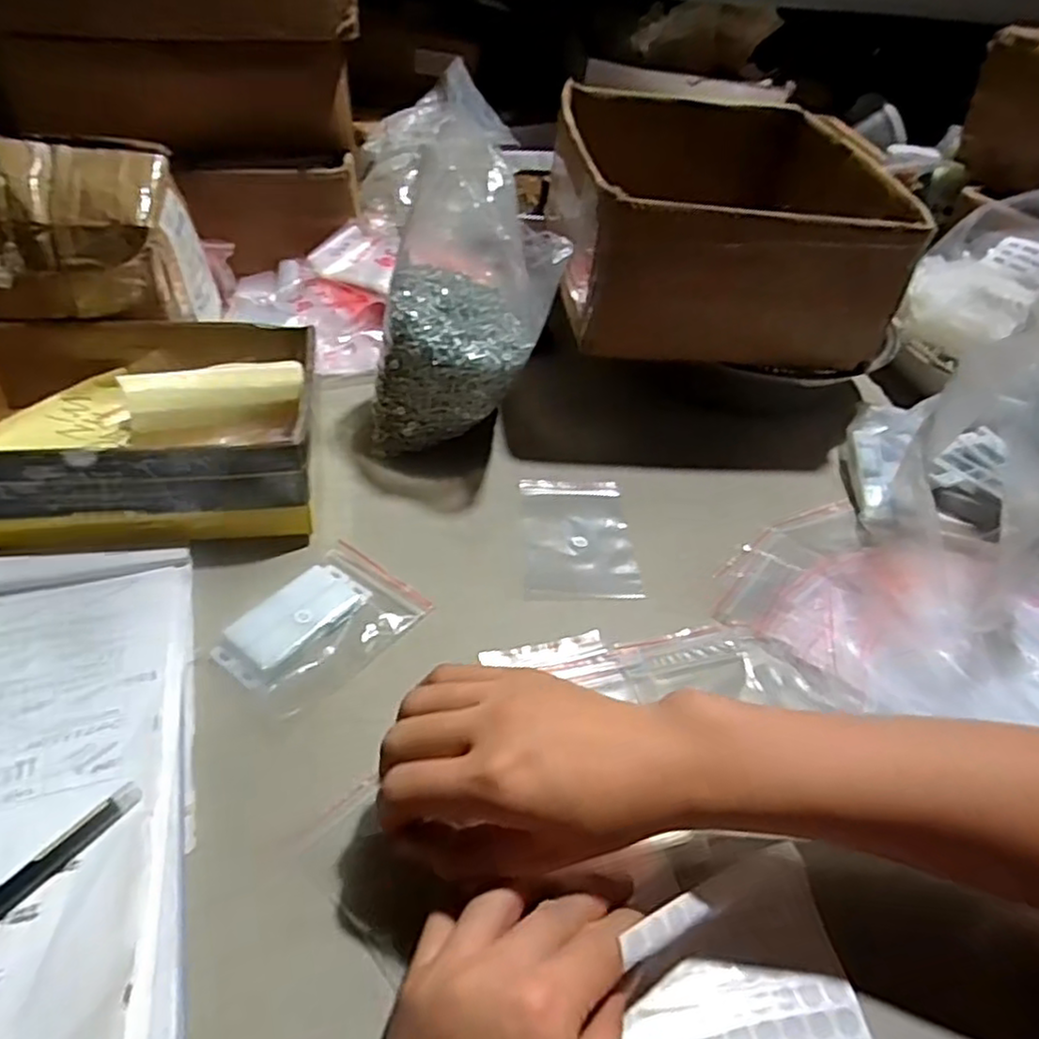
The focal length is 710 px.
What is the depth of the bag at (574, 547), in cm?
51.5
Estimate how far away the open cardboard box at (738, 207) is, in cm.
63.0
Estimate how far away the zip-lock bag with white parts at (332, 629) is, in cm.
42.8
